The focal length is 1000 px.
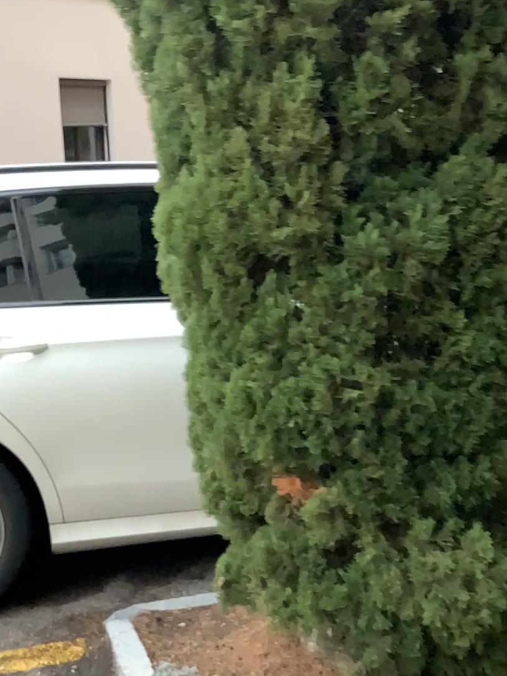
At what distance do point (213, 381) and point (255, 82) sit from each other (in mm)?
682

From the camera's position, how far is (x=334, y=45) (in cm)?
202

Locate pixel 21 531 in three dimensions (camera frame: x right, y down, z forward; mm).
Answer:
(-757, 630, 3238)

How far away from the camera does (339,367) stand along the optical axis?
2.10 m

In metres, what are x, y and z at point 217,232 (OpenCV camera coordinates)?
(-0.08, -0.22, 2.12)

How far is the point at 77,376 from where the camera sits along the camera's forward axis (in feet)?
10.4

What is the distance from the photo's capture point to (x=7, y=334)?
316 centimetres

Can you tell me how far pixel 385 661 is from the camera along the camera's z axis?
2387 millimetres

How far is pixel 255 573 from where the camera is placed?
2.39 meters

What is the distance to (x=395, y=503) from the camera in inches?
89.5

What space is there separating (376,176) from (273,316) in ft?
1.19

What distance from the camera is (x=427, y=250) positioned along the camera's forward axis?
2.08 metres

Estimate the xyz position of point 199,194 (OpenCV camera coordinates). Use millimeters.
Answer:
(-114, -300, 2119)

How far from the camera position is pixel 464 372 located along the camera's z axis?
220 cm
